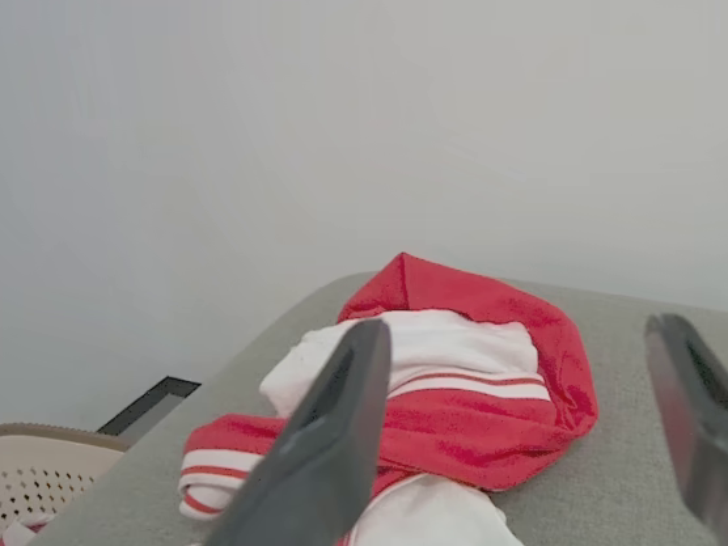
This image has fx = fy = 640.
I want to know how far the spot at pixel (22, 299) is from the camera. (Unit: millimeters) 814 mm
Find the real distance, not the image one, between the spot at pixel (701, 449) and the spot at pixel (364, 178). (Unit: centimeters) 67.0 cm
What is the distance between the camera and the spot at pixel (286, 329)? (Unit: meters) 0.518 m
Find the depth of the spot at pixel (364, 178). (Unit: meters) 0.729 m
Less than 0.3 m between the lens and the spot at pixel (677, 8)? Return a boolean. false
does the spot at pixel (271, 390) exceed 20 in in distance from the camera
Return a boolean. false
